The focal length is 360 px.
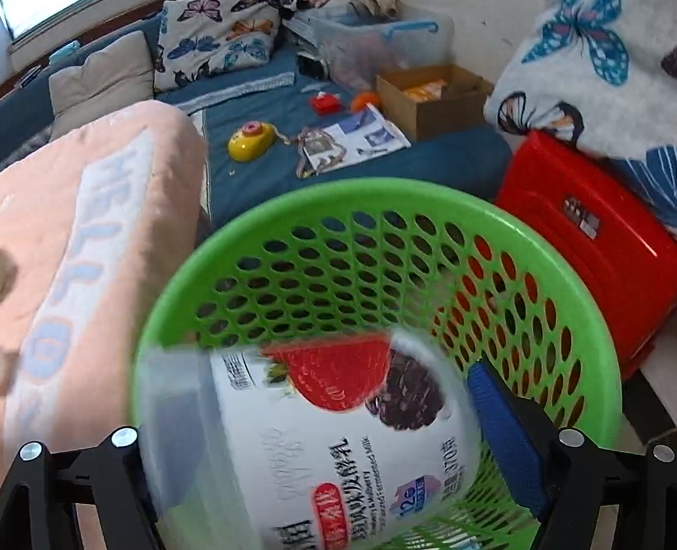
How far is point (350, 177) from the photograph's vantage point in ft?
2.465

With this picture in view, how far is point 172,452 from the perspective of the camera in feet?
0.216

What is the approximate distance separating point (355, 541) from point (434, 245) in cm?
22.8

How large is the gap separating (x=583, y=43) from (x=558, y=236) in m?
0.282

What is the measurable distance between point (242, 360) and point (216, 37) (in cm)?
174.7

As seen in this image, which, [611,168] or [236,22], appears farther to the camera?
[236,22]

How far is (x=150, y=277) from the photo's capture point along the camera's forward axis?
23.6 cm

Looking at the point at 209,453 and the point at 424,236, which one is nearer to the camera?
the point at 209,453

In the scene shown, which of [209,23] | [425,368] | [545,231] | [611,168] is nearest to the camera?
[425,368]

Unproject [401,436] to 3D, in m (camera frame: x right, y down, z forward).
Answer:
(0.016, 0.041, 0.085)

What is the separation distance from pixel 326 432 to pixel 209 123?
114.1 cm

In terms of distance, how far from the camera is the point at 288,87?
1106 millimetres

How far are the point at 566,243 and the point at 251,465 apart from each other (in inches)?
16.63

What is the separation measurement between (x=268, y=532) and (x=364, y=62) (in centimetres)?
102.5

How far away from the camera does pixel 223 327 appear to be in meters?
0.252

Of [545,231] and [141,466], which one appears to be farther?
[545,231]

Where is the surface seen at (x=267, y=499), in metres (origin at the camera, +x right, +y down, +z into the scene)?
(-0.016, 0.050, 0.068)

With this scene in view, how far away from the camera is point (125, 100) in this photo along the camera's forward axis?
51.93 inches

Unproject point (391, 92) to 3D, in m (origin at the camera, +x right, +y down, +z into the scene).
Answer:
(0.129, -0.453, 0.811)

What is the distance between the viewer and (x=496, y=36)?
26.84 inches

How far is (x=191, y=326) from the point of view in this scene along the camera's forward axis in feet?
0.709

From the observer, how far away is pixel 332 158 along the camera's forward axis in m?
0.799

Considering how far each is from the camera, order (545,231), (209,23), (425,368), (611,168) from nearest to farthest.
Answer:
(425,368) < (611,168) < (545,231) < (209,23)
